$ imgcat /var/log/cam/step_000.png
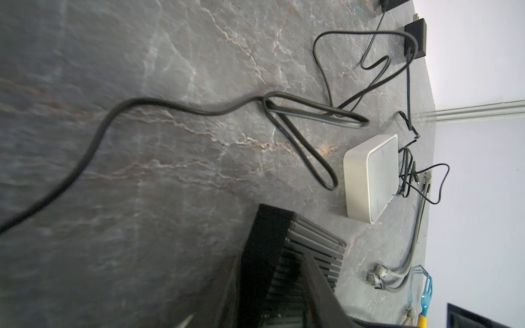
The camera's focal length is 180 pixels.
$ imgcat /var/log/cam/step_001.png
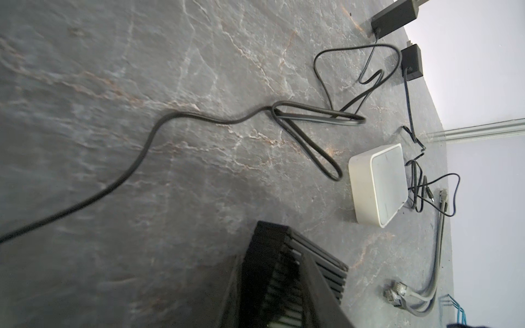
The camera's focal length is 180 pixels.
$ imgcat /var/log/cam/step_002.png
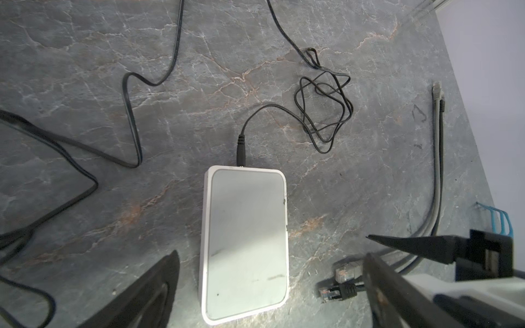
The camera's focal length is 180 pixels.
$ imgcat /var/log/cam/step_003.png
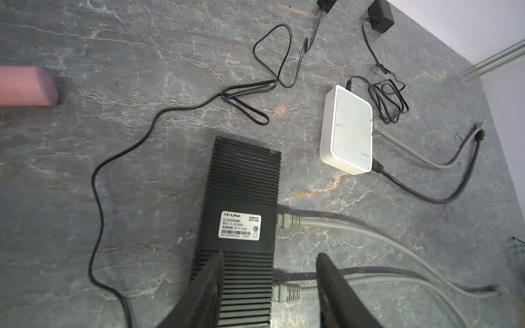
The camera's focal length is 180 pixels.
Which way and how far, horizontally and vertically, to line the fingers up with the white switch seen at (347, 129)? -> 112 mm right; 14 mm up
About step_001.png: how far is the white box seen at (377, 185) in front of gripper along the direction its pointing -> 91 mm
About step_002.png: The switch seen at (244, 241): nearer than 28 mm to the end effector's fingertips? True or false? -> false
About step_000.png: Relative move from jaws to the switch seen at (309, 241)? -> 24 mm right; 8 mm up; 8 mm forward
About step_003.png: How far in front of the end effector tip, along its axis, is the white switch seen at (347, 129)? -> 173 mm
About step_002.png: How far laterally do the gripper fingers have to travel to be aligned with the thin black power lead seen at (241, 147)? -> 19 mm left
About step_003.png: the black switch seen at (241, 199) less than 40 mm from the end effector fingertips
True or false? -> false
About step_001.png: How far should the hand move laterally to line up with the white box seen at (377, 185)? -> 113 mm right
